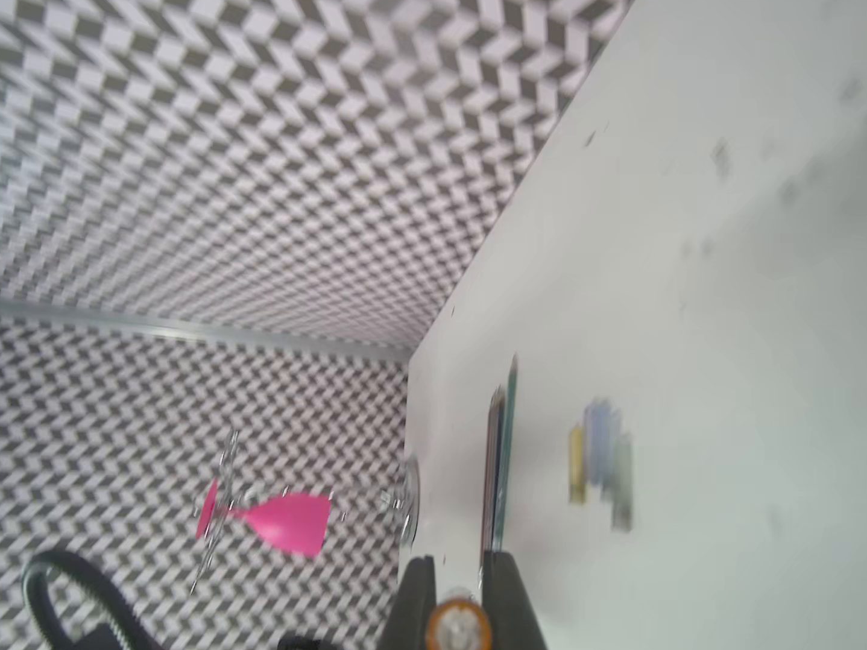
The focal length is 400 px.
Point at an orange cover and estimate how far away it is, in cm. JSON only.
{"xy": [459, 635], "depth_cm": 6.7}
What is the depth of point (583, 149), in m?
0.319
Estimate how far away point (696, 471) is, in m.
0.193
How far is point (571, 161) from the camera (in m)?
0.334
